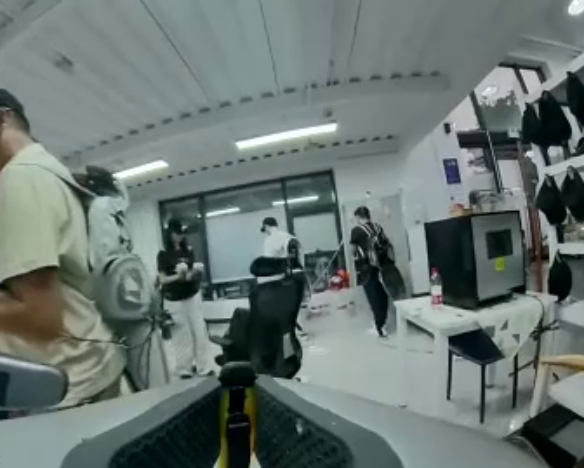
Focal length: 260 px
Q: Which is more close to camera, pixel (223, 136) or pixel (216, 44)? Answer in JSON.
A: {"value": "pixel (216, 44)"}
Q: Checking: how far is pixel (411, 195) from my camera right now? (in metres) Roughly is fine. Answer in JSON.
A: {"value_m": 4.3}
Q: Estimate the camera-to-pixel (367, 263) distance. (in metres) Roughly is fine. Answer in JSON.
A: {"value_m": 3.1}
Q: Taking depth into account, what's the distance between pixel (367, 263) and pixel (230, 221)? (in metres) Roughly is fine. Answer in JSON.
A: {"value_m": 2.6}
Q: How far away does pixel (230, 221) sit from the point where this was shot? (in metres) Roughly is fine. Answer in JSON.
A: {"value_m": 4.7}
